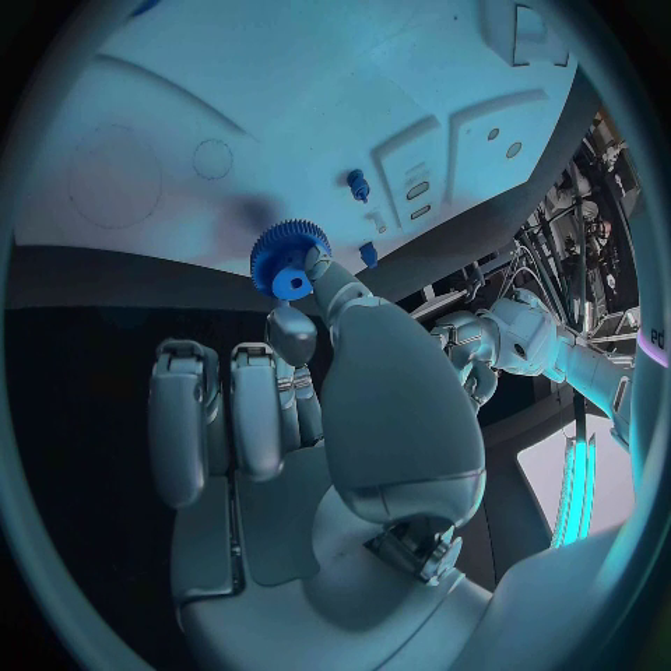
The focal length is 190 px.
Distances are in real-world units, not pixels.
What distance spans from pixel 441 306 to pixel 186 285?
1.648 metres

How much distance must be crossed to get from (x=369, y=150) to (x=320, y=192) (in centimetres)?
4.5

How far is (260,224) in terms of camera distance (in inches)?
5.36

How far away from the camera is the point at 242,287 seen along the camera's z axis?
0.698ft

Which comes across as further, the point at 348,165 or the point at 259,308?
the point at 259,308

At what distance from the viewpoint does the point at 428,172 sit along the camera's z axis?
0.128 meters

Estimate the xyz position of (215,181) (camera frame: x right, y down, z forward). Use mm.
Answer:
(-70, -75, 86)

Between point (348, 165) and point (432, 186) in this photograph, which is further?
point (432, 186)

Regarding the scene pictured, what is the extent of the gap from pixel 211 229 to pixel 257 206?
0.038m

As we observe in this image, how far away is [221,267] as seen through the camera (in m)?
0.159

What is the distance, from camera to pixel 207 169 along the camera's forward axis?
77 mm

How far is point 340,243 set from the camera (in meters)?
0.207

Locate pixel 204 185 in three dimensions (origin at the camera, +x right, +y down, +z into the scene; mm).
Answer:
(-77, -73, 84)

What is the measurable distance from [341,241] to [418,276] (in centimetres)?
33.4

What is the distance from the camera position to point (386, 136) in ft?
0.320

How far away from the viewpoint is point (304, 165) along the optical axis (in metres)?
0.104

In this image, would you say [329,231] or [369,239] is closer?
[329,231]
